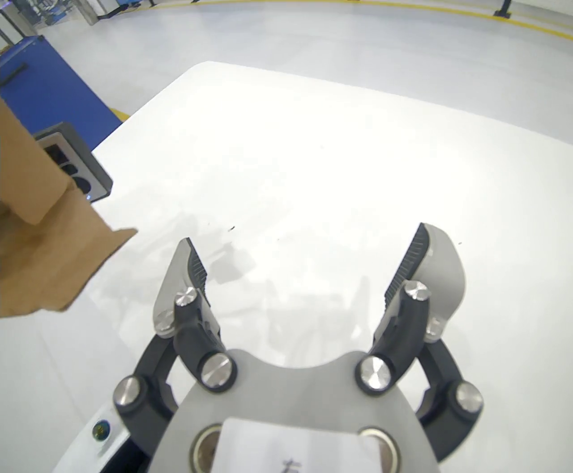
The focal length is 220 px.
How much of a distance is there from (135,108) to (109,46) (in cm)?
254.0

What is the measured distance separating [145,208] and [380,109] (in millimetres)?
481

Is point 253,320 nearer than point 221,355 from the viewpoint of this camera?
No

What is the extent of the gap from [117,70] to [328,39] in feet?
8.740

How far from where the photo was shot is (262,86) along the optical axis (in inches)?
19.75

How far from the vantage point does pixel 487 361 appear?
0.214 metres

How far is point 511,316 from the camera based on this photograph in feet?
0.753

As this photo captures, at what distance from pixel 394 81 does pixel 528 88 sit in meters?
0.869

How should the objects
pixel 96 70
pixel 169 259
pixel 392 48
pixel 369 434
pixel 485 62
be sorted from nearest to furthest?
pixel 369 434 < pixel 169 259 < pixel 485 62 < pixel 392 48 < pixel 96 70

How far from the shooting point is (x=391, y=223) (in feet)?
0.980

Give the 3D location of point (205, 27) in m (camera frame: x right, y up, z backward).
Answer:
(-1.215, 2.643, -2.618)

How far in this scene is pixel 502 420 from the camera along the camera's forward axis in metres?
0.189

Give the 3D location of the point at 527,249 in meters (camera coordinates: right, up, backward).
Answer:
(0.289, -0.027, -0.259)

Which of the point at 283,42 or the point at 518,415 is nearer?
the point at 518,415

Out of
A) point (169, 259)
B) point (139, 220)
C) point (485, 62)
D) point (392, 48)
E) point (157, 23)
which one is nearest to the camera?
point (169, 259)

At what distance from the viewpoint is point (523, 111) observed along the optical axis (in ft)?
4.079

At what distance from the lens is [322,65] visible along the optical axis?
1.765 meters

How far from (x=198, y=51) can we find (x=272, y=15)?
1004 mm

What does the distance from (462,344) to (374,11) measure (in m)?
3.089

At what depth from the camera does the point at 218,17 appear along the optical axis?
2.708 metres

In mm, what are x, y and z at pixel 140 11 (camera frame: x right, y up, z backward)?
(-3084, 4235, -3679)

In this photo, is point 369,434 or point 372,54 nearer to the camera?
point 369,434

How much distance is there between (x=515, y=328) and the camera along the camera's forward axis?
22.4 centimetres
